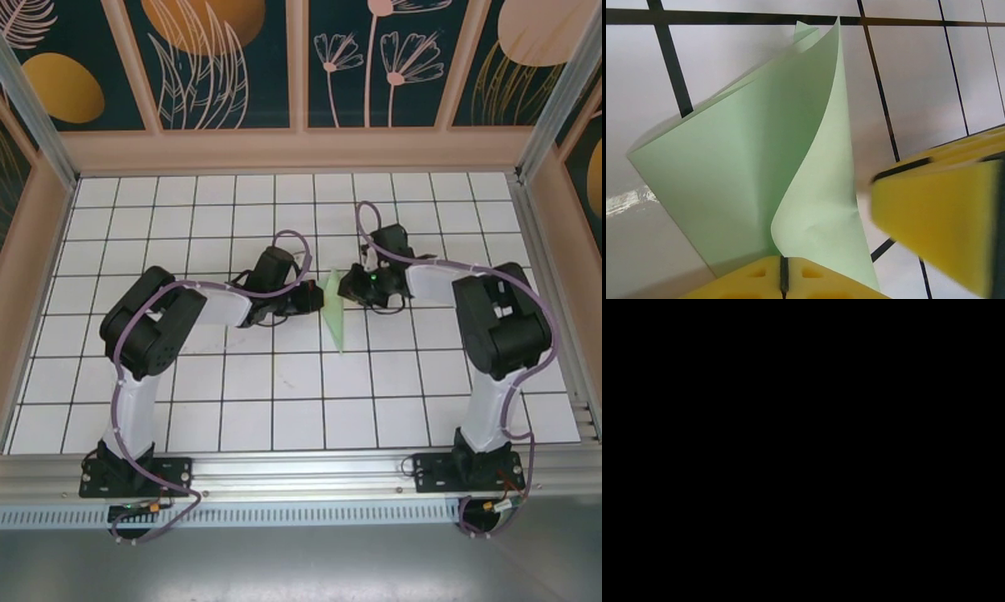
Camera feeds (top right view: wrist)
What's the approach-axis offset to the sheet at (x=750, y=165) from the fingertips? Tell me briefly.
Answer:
1.8 cm along the approach axis.
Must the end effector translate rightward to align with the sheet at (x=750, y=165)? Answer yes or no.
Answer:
No
